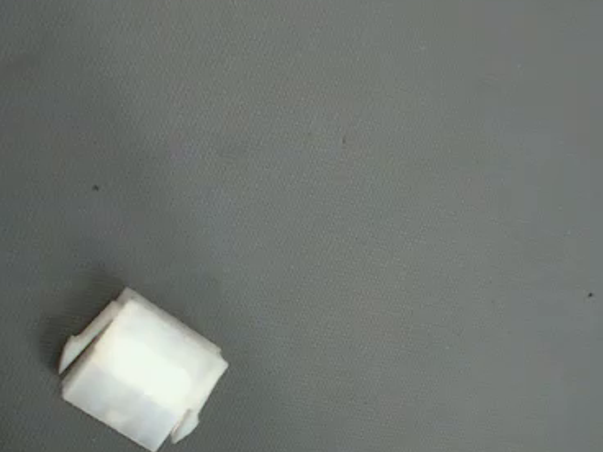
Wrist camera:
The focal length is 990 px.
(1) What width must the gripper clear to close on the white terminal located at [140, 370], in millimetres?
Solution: 28 millimetres or so.
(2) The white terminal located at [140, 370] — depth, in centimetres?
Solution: Estimated at 19.9 centimetres.
